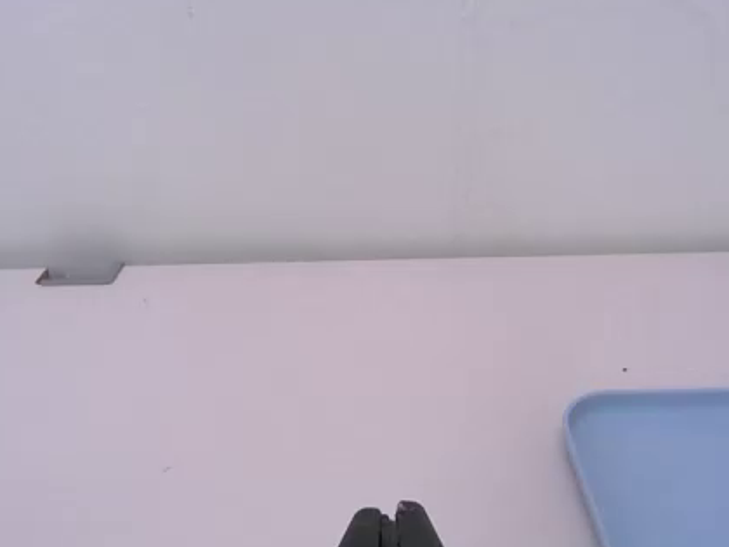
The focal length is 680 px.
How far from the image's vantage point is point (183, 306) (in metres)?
0.52

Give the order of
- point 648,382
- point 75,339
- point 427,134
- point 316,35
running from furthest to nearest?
point 427,134, point 316,35, point 75,339, point 648,382

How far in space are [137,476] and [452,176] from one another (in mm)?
342

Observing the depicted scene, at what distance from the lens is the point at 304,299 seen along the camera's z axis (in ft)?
1.73

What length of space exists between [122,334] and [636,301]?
0.38m

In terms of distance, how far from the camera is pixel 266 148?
0.56 m

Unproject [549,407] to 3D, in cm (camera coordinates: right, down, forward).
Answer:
(11.3, 8.2, 41.0)

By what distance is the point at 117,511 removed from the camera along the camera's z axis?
0.35 m

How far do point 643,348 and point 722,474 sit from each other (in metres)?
0.12

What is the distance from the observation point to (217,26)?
20.44 inches

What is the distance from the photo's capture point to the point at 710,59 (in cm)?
52.3

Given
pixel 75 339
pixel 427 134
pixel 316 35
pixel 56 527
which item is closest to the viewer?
pixel 56 527

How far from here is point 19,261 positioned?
0.61 metres

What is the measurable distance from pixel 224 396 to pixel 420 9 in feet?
1.03

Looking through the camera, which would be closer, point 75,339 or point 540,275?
point 75,339

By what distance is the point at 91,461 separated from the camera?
38.1 cm

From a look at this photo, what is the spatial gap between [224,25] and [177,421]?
0.971 feet

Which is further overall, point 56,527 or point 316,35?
point 316,35

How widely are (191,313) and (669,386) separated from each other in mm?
337

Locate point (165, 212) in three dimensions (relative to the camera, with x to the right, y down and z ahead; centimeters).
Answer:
(-17.1, -5.2, 59.2)

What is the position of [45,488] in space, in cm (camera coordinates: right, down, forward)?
(-17.1, 11.5, 36.4)

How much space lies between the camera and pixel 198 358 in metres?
0.46

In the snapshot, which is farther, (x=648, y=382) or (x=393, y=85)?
(x=393, y=85)
